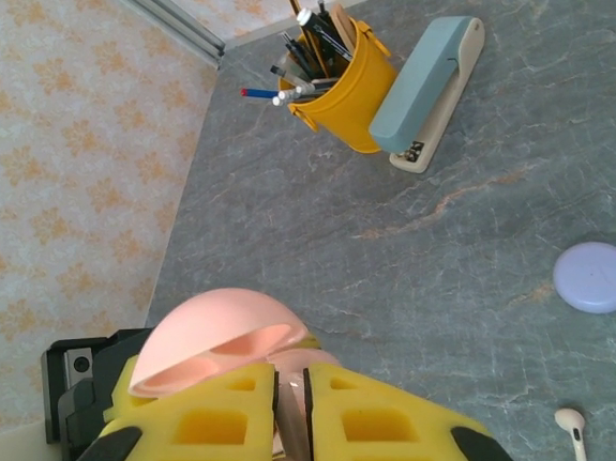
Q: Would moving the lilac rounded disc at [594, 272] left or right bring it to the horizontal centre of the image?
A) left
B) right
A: A
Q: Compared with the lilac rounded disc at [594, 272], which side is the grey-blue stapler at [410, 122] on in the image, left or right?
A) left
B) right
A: A
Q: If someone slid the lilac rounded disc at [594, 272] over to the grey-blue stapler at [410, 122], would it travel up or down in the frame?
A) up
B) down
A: A
